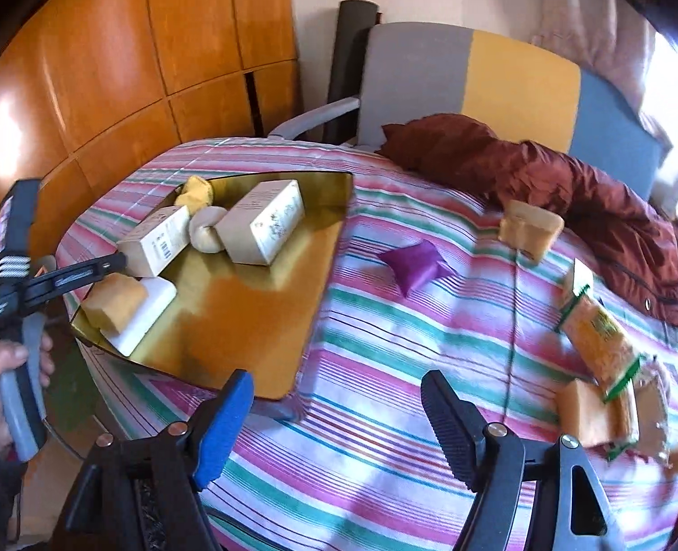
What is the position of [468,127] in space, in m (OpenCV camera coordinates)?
(0.192, -0.226, 0.338)

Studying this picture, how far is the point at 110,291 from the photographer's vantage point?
0.703ft

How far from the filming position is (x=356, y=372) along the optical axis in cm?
20.6

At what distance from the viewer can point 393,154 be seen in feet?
1.429

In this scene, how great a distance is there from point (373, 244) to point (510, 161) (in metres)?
0.215

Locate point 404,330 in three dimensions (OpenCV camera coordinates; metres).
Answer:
(0.057, 0.047, 0.230)

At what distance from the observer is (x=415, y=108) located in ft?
2.635

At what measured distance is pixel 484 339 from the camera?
218mm

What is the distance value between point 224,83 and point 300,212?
38.73 inches

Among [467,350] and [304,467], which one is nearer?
[304,467]

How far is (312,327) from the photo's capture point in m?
0.172

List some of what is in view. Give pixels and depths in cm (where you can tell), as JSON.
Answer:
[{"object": "purple pouch", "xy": [411, 264], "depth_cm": 24.5}, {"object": "chair", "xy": [427, 75], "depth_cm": 70.7}, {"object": "loose sponge", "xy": [528, 227], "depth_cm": 26.2}, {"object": "maroon jacket", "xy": [583, 195]}]

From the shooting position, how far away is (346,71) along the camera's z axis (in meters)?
0.888

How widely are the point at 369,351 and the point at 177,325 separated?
0.193 m

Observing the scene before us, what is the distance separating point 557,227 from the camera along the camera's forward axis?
24.3 centimetres

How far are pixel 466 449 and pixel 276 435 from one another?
152 millimetres

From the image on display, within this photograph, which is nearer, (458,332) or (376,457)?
(376,457)

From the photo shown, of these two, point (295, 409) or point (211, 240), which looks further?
point (211, 240)
